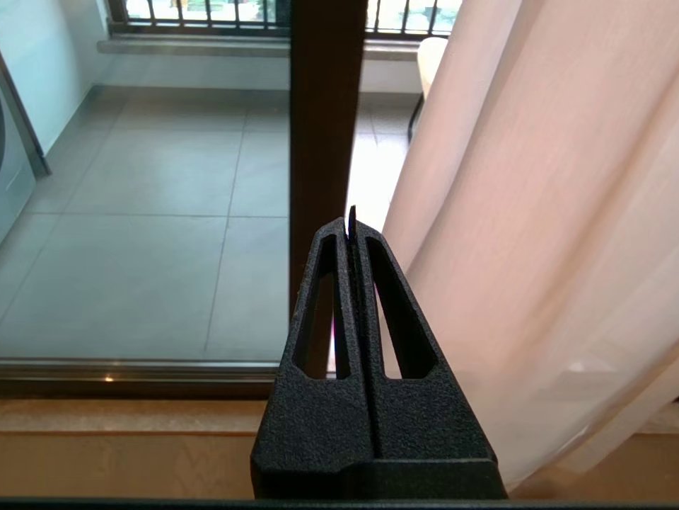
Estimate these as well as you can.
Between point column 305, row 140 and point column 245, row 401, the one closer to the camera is point column 305, row 140.
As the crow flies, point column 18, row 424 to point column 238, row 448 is 533 mm.
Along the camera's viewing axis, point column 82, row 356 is 980 mm out.
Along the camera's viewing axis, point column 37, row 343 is 936 mm out.
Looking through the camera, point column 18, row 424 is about 1026 mm away.
